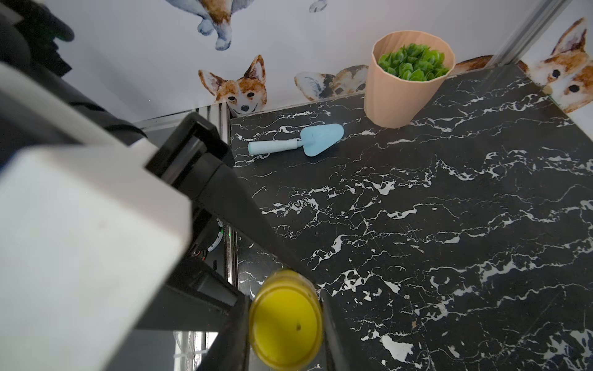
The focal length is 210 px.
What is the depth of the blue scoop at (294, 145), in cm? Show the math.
Actual size ≈ 17.2 cm
Opposite edges: (261, 154), (343, 132)
Apparent size = √((343 − 261)² + (154 − 132)²) = 85 px
Depth = focal length × actual size / apparent size = 210 × 17.2 / 85 = 42.5 cm
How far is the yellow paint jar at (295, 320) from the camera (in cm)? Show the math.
Actual size ≈ 2.9 cm
Opposite edges: (249, 320), (322, 320)
Apparent size = 322 − 249 = 73 px
Depth = focal length × actual size / apparent size = 210 × 2.9 / 73 = 8.3 cm
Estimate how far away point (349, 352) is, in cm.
6.4
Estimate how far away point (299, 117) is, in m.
0.473
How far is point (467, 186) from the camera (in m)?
0.372
